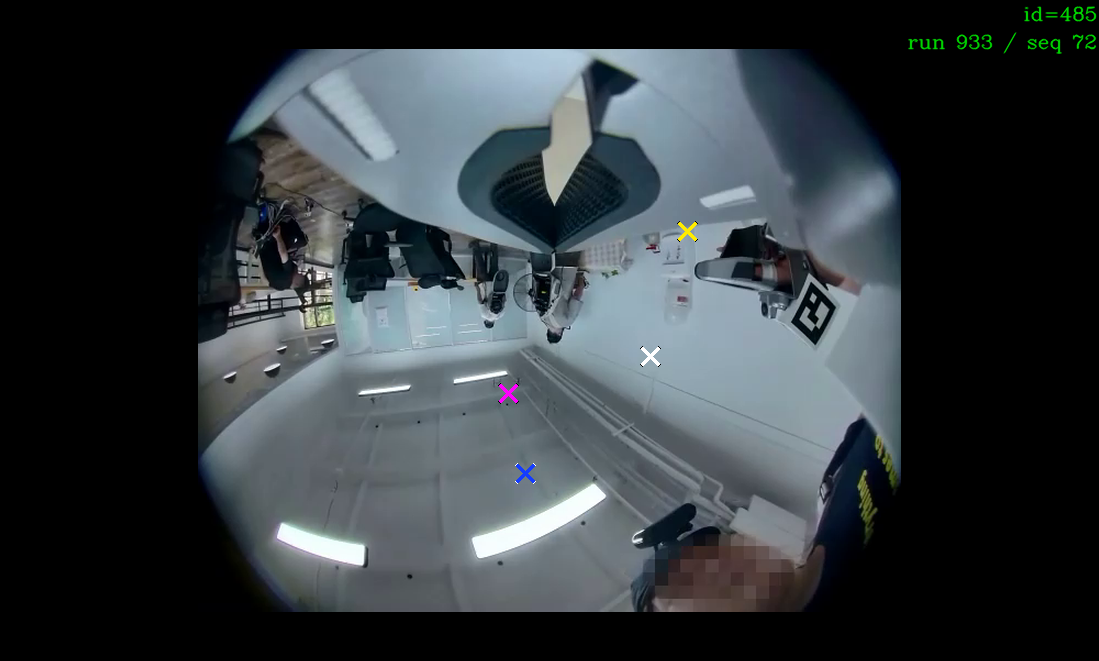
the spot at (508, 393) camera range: 3.8 m
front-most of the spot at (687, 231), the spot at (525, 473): the spot at (687, 231)
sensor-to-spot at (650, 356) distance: 2.0 m
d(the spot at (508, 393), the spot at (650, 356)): 3.2 m
